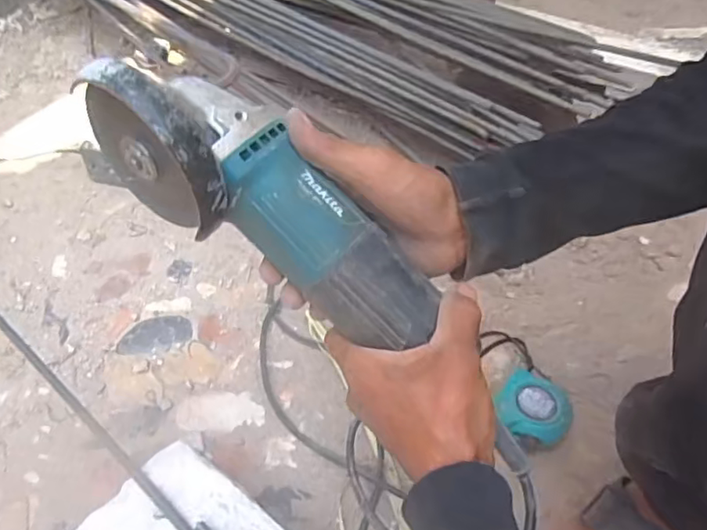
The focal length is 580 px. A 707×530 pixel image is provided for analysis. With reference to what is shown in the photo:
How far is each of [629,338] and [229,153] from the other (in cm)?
51.9

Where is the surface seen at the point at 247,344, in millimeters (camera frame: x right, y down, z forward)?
(-122, 90, 660)

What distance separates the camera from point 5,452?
0.585 metres

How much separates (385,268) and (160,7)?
853 millimetres

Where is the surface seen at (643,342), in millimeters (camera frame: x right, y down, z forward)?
(313, 84, 657)

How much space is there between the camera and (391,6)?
0.847 meters

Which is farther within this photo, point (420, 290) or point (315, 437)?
point (315, 437)

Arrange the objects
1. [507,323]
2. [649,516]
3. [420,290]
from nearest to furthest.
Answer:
[420,290]
[649,516]
[507,323]

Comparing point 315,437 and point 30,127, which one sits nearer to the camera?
point 315,437

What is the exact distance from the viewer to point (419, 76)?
771 millimetres

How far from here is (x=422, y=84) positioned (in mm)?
763

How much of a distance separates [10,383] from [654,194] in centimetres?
64.8

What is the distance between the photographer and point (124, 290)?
28.21 inches

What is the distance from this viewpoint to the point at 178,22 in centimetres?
98.2

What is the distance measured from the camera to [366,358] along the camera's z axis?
34.6 centimetres

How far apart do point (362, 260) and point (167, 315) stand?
0.427m

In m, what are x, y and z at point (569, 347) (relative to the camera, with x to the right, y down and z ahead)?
(0.232, 0.089, 0.649)

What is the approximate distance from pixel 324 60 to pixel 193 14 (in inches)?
11.16

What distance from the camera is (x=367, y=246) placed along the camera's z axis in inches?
13.37

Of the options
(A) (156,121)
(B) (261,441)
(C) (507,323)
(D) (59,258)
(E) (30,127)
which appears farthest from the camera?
(E) (30,127)

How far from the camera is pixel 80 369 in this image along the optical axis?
0.643 m

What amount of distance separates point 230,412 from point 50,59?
0.847 metres

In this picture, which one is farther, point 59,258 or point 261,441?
point 59,258
